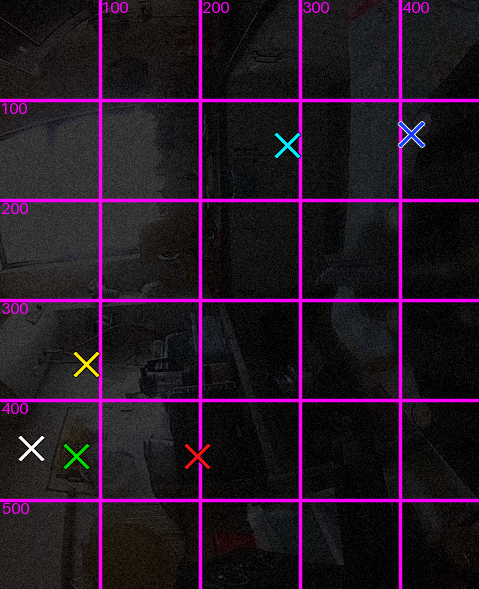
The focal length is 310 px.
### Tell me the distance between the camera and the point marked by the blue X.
38.0 cm.

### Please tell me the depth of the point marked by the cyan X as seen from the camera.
150.4 cm.

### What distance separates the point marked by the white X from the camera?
118.7 cm.

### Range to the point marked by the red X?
88.1 cm.

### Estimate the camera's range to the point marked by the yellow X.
184.3 cm.

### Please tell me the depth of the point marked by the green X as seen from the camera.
120.1 cm.

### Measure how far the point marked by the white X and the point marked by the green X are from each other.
29.7 cm.

